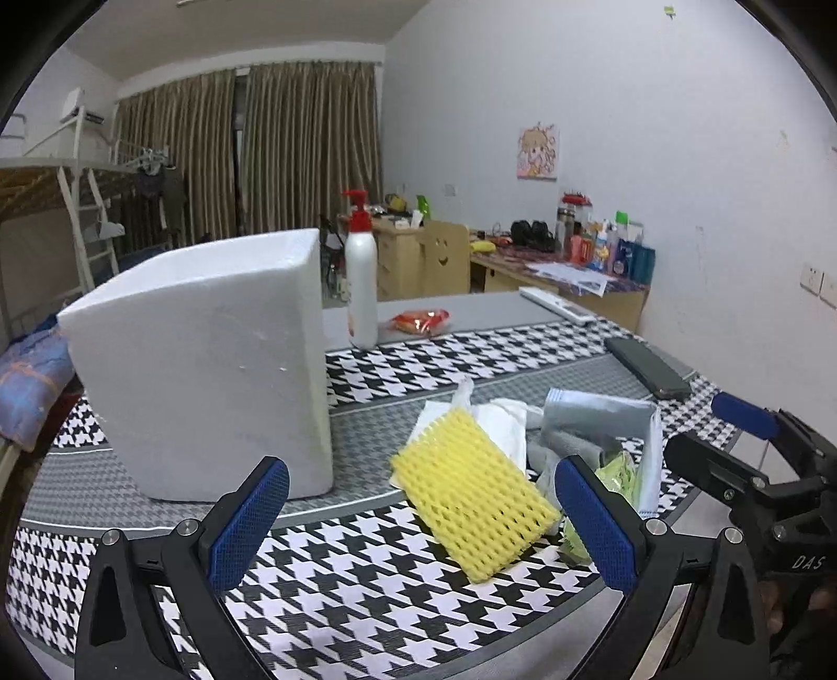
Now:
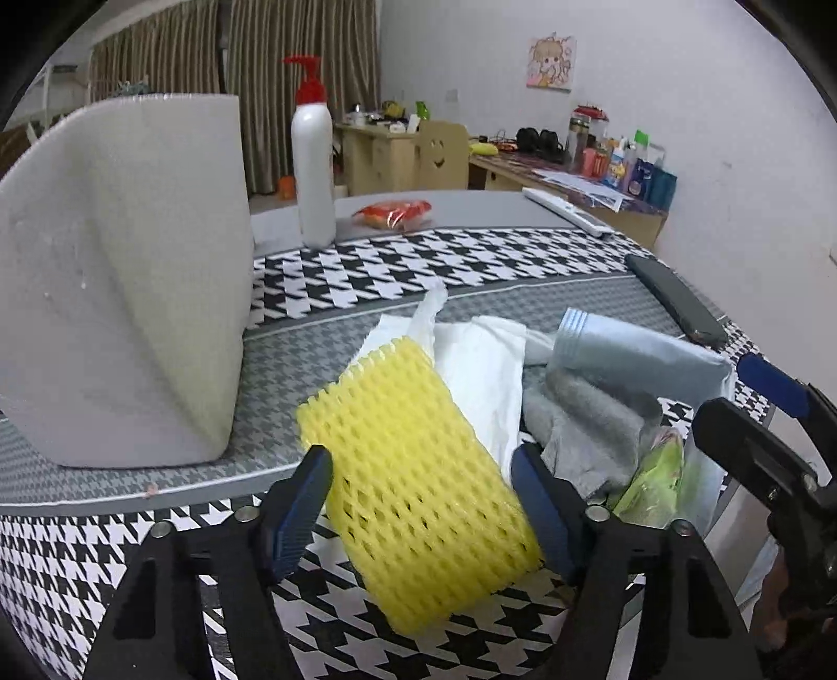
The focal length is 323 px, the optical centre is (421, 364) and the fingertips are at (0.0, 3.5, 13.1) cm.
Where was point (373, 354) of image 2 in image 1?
[437, 419]
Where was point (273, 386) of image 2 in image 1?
[358, 448]
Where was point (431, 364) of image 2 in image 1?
[475, 423]
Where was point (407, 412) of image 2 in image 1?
[467, 452]
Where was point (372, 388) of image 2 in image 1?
[441, 439]
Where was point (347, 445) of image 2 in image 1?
[430, 475]
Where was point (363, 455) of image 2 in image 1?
[441, 481]
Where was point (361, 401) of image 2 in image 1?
[435, 448]
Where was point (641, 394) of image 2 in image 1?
[604, 436]
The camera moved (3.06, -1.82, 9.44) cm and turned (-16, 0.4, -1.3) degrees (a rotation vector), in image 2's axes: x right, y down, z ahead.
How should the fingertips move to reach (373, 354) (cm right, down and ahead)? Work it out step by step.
Match in image 1: (437, 419)
Lens distortion: small
Without the rotation = (437, 419) rotated by (16, -0.4, 1.3) degrees = (434, 328)
Disparity in x = 434 - 373 = 61 px
Pixels from centre = 434 - 421 = 13 px
Depth = (focal length * move right - pixels from centre * move ahead) / disparity = (323 * 3.06 - 13 * 9.44) / 61 = (988.38 - 122.72) / 61 = 865.66 / 61 = 14.2 cm
Right of the camera = (x - centre x) * depth / focal length = (373 - 421) * 14.2 / 323 = -2.1 cm
Down from the camera = (y - centre y) * depth / focal length = (354 - 364) * 14.2 / 323 = -0.4 cm
Offset = (right, down, depth) - fingertips = (-2.1, -0.4, 14.2) - (0.0, 3.5, 13.1) = (-2.1, -3.9, 1.1) cm
Between the fingers? no
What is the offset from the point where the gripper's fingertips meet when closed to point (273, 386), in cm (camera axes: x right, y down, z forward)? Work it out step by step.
Match in image 1: (358, 448)
Lens distortion: too large to triangulate
Depth by eye ~ 17.2 cm
Right of the camera ~ -8.5 cm
Down from the camera ~ 1.3 cm
Offset = (right, down, depth) - fingertips = (-8.5, 1.3, 17.2) - (0.0, 3.5, 13.1) = (-8.5, -2.2, 4.1) cm
Between the fingers? no
